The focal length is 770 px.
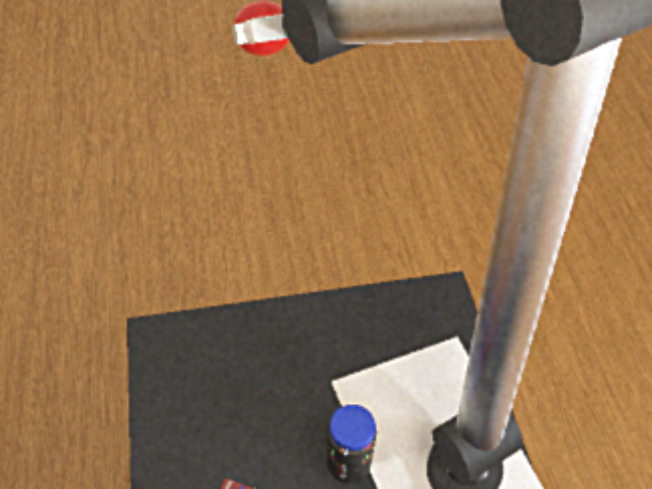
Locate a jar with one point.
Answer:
(351, 443)

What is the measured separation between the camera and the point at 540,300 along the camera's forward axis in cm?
73.1

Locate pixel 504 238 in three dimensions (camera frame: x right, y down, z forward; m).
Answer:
(0.155, -0.006, 0.673)

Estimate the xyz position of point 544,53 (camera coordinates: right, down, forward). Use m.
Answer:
(0.145, -0.127, 0.507)

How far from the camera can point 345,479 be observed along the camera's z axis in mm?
1053

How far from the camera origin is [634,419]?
2010mm

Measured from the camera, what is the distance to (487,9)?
55.1 cm

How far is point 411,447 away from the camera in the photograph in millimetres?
1101

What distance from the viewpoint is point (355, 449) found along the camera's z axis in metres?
0.974

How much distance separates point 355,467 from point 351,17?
58.8 cm

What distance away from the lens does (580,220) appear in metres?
2.397

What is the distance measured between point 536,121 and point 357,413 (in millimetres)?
537

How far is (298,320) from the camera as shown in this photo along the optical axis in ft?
4.008
